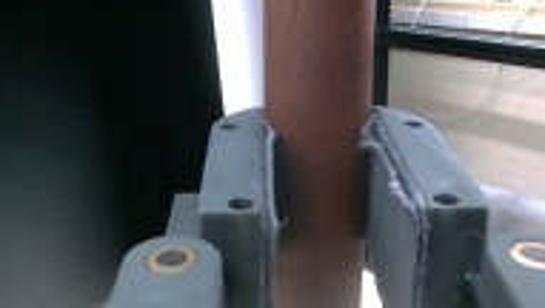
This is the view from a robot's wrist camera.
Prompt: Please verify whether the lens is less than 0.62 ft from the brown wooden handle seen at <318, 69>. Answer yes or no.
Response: Yes.

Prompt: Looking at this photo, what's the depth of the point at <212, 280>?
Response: 0.2 ft.

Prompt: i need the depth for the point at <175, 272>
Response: 0.2 ft.

